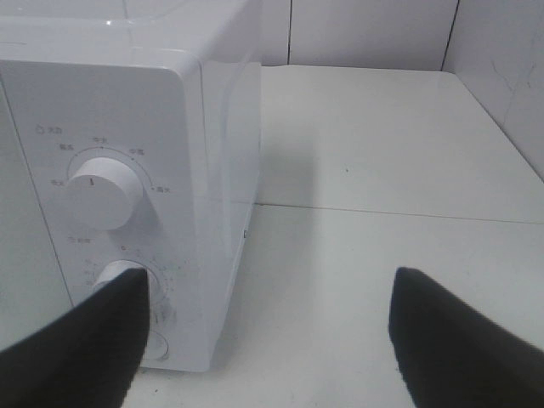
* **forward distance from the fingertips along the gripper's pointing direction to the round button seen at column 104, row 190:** 0.106 m
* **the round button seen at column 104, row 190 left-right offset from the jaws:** left: 0.085 m
